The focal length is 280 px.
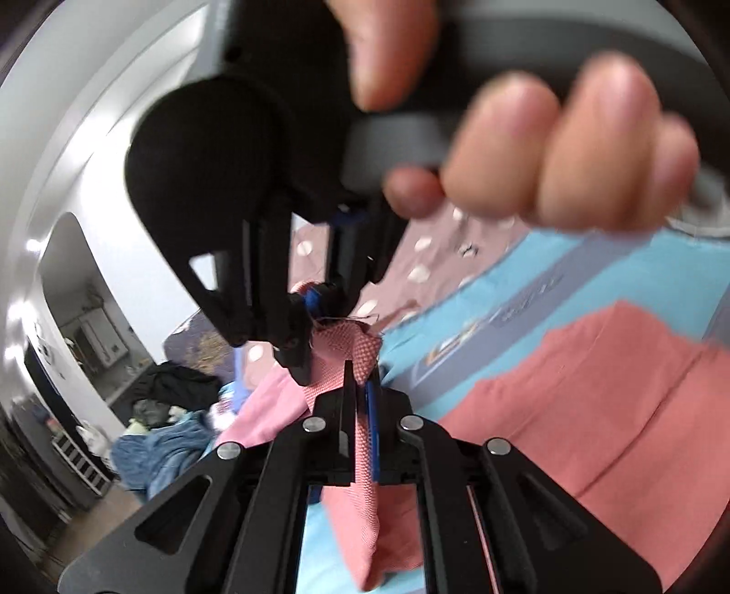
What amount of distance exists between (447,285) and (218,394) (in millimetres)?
997

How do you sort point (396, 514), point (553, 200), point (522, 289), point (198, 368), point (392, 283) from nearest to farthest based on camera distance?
point (553, 200), point (396, 514), point (522, 289), point (392, 283), point (198, 368)

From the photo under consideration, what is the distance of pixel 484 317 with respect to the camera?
528 millimetres

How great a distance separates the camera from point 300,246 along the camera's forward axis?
4.043 feet

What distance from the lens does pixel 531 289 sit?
503 mm

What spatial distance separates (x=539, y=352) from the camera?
13.24 inches

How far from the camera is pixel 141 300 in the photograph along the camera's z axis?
55.14 inches

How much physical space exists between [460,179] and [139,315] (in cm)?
202.9

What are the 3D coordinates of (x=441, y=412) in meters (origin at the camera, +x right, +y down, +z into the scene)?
(0.112, 0.163, 0.365)

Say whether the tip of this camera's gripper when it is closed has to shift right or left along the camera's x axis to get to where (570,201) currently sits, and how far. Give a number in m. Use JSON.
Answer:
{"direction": "right", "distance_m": 0.033}

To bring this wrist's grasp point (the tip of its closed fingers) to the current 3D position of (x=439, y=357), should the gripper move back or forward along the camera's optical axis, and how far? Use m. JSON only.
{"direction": "forward", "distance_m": 0.364}

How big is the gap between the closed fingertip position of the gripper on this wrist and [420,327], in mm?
663

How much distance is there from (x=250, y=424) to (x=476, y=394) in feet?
1.010

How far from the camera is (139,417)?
2.947ft

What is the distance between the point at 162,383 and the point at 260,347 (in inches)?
20.22

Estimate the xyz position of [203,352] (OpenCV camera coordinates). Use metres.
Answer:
(-0.788, 0.272, 1.227)

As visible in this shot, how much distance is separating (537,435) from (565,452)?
4.4cm

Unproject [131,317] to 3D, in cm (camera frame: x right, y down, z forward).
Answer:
(-156.9, 13.7, 144.0)

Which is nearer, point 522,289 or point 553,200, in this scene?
point 553,200

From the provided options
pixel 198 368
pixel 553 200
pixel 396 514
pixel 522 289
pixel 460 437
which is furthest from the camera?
pixel 198 368

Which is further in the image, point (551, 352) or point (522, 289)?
point (522, 289)

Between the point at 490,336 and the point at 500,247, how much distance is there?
1.751 feet

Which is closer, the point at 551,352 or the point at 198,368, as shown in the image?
the point at 551,352

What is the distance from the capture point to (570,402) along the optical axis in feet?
0.787

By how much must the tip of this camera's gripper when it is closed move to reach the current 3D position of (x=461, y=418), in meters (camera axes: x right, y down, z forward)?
(0.129, 0.123, 0.199)

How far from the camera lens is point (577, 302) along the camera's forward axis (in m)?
0.373

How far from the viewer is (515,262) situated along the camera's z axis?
2.399 feet
